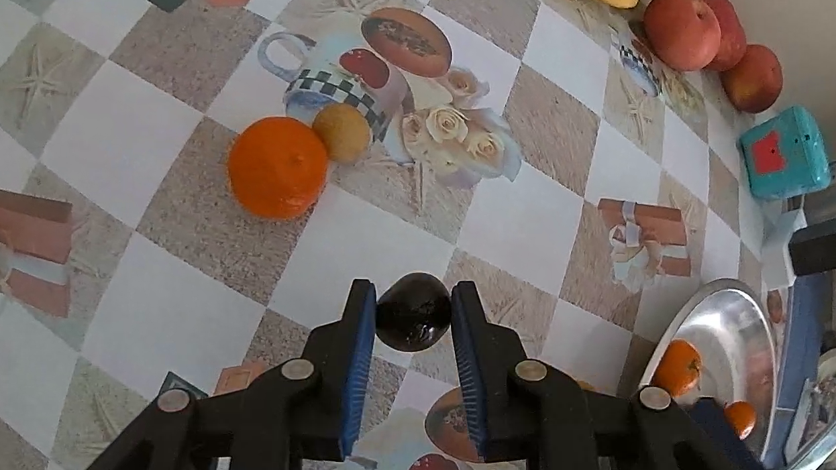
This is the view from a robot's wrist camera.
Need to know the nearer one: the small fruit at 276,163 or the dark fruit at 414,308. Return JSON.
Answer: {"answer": "dark fruit"}
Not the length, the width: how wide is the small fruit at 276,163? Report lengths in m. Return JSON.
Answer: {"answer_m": 0.040}
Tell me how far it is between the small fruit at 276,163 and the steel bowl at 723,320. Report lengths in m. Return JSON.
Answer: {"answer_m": 0.324}
